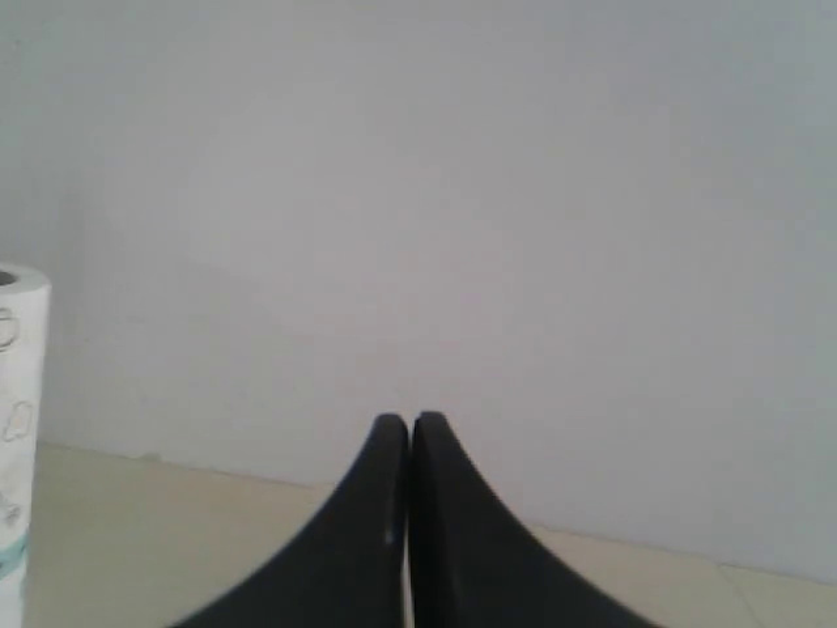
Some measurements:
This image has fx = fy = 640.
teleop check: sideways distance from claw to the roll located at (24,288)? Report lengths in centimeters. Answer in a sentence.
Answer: The left/right gap between the gripper fingers and the roll located at (24,288) measures 22 cm to the left.
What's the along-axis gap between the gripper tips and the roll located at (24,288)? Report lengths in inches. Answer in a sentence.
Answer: For the fingertips to be even with the roll located at (24,288), the arm must advance 10 in.
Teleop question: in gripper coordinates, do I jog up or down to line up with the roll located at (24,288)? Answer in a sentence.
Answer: For pointing at the roll located at (24,288), the required vertical shift in gripper coordinates is down.
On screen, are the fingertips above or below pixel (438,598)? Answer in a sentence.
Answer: The fingertips appear above pixel (438,598) in the picture.
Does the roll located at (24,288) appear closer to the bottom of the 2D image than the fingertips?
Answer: No.
